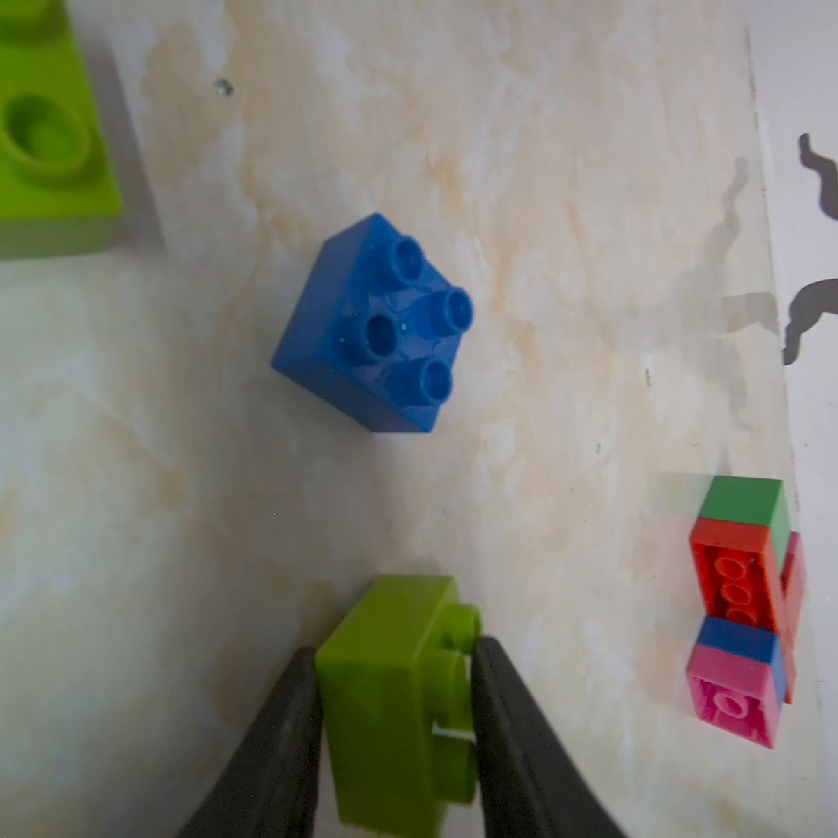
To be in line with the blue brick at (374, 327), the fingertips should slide 0.005 meters left.
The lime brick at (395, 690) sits 0.016 meters from the gripper's fingertips.
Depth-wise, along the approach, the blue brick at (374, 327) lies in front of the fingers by 0.024 meters.
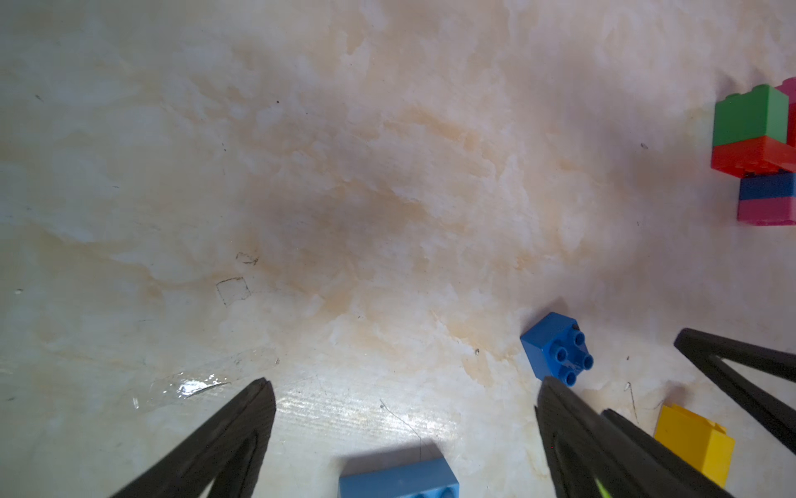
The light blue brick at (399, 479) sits 0.093 meters from the gripper's fingertips.
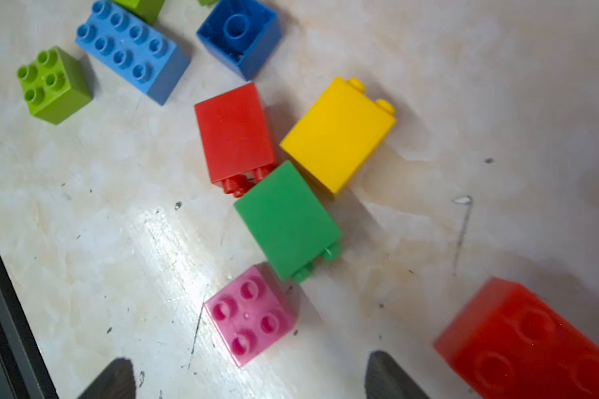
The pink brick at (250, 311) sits 0.061 meters from the gripper's fingertips.
